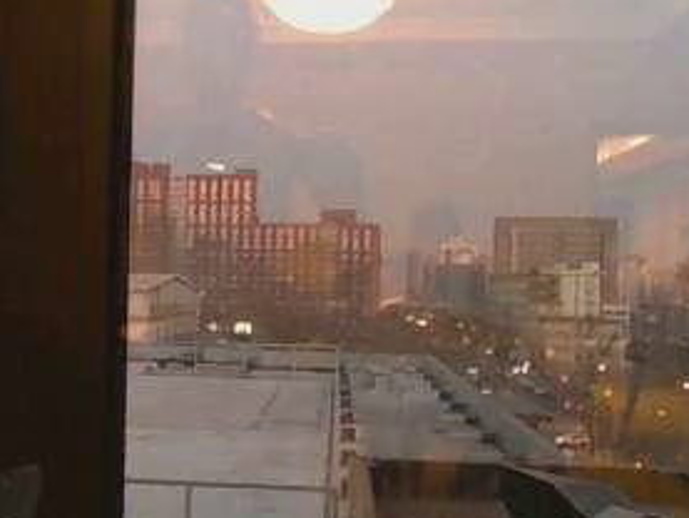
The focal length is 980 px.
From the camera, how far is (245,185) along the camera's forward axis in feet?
1.846

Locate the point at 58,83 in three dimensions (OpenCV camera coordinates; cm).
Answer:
(-14.9, -9.2, 49.6)

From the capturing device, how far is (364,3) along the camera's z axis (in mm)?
563

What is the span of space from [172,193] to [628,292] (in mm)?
270

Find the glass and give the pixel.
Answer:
(277,501)

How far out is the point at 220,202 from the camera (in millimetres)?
561

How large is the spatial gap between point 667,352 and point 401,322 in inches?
6.12

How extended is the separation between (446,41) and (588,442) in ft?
0.823

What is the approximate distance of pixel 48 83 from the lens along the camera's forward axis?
495mm

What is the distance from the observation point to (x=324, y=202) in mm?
568

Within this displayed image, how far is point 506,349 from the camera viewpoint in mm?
584

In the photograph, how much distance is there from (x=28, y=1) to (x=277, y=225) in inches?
7.27

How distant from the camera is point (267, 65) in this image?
0.560 metres

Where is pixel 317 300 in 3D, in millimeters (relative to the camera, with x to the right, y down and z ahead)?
(-17, 24, 571)

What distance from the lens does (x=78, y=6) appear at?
0.497 meters
